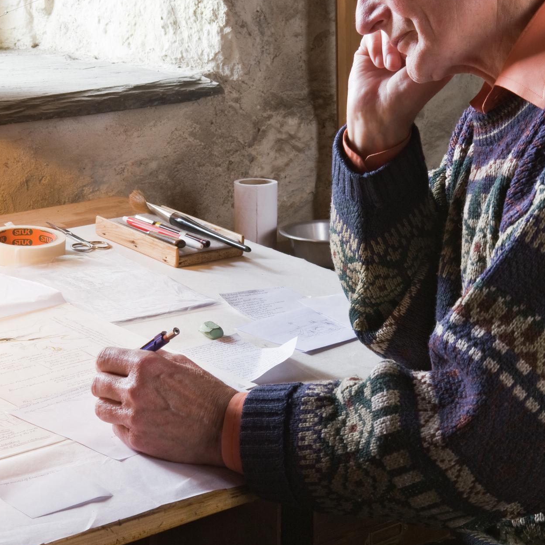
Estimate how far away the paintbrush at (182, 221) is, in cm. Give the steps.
Opposite edges: (128, 197), (250, 248)
Physical size across the view ≈ 22.5 cm
Size in pixels = √((250 - 128)² + (248 - 197)²) = 132 px
Focal length ≈ 1100 px
Depth = focal length · physical size / size in pixels = 1100 · 22.5 / 132 = 187.5 cm
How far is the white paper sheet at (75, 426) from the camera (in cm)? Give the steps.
Opposite edges: (26, 403), (135, 452)
Physical size across the view ≈ 12.4 cm
Size in pixels = √((135 - 26)² + (452 - 403)²) = 120 px
Depth = focal length · physical size / size in pixels = 1100 · 12.4 / 120 = 113.7 cm
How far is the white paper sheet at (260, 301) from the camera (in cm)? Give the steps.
Opposite edges: (226, 303), (301, 295)
Physical size across the view ≈ 10.6 cm
Size in pixels = √((301 - 226)² + (303 - 295)²) = 75 px
Depth = focal length · physical size / size in pixels = 1100 · 10.6 / 75 = 155.5 cm
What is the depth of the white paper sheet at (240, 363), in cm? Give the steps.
Opposite edges: (183, 349), (288, 359)
Physical size across the view ≈ 12.6 cm
Size in pixels = √((288 - 183)² + (359 - 349)²) = 105 px
Depth = focal length · physical size / size in pixels = 1100 · 12.6 / 105 = 132.0 cm
